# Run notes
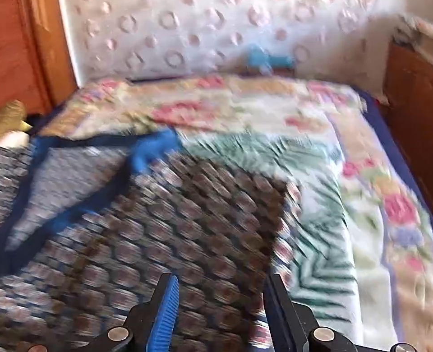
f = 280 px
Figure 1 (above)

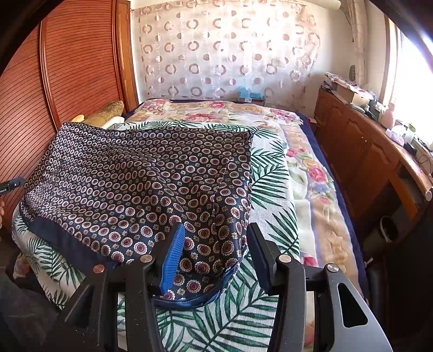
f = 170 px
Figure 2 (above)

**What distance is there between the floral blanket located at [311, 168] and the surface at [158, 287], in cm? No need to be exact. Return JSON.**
{"estimate_cm": 89}

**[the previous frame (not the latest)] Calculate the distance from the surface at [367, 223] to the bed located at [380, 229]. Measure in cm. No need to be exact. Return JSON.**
{"estimate_cm": 4}

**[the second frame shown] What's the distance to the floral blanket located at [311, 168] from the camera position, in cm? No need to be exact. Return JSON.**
{"estimate_cm": 78}

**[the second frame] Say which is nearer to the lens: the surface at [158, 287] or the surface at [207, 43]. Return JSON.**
{"estimate": "surface at [158, 287]"}

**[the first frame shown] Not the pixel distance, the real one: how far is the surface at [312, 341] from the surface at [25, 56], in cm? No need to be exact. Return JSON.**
{"estimate_cm": 147}

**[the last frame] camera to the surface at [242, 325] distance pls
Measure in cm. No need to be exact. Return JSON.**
{"estimate_cm": 13}

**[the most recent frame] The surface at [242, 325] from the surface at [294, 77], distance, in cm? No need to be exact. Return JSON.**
{"estimate_cm": 221}

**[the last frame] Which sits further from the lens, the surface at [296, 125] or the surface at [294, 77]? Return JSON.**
{"estimate": "surface at [294, 77]"}

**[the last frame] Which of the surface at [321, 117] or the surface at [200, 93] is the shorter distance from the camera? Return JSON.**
{"estimate": "surface at [321, 117]"}

